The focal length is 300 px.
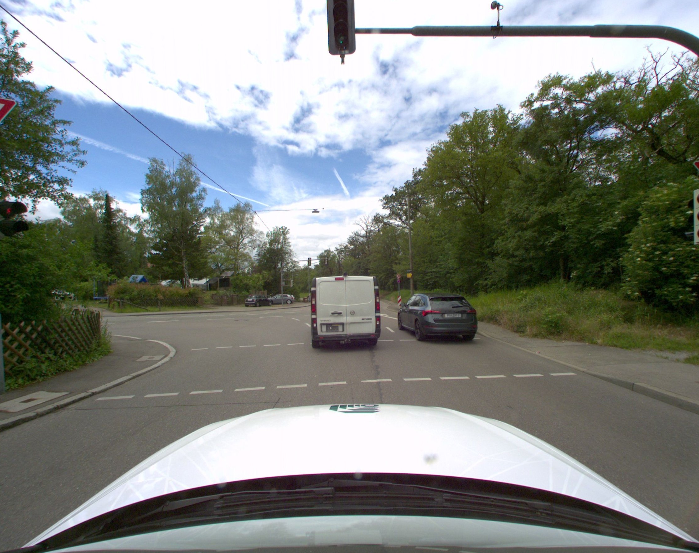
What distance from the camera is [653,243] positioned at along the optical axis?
8.48m

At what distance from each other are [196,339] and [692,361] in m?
13.1

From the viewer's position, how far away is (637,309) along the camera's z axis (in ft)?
29.8

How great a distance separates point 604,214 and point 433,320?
8.25 metres

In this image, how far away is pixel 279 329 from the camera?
40.3ft

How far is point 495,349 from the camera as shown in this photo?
7564 millimetres

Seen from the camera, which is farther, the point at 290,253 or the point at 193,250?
the point at 290,253

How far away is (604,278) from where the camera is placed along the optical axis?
37.5ft

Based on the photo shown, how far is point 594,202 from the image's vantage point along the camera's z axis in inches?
444

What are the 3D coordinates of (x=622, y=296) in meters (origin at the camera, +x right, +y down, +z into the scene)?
(9.10, 0.69, 10.00)

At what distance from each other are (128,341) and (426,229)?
89.6ft

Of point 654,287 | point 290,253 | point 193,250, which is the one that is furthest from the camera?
point 290,253

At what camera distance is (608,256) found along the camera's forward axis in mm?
11215

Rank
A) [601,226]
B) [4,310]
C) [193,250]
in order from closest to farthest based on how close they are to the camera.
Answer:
[4,310]
[601,226]
[193,250]

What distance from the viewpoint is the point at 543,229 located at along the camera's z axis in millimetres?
14247

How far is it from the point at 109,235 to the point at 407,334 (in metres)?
49.8

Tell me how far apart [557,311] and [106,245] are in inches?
2108

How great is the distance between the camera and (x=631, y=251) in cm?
921

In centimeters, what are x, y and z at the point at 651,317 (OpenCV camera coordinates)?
(913, 123, 906)

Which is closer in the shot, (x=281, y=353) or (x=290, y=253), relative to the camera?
(x=281, y=353)

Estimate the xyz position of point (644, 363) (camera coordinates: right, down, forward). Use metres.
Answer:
(5.47, 1.60, 5.51)

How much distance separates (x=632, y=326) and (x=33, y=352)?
1358cm
